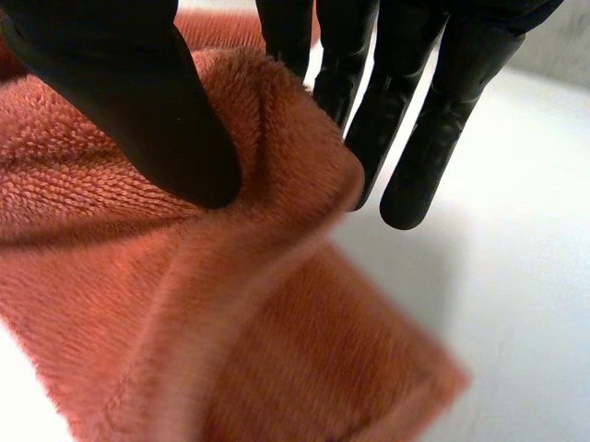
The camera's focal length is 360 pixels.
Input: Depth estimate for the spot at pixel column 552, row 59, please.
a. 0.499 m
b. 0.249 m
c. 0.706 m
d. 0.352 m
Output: a
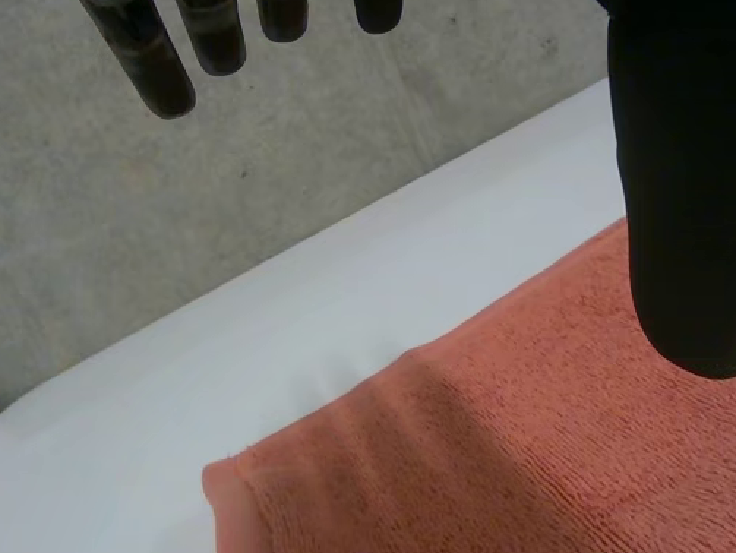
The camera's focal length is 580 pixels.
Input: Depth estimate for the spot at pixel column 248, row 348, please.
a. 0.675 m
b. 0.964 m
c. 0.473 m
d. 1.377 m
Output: c
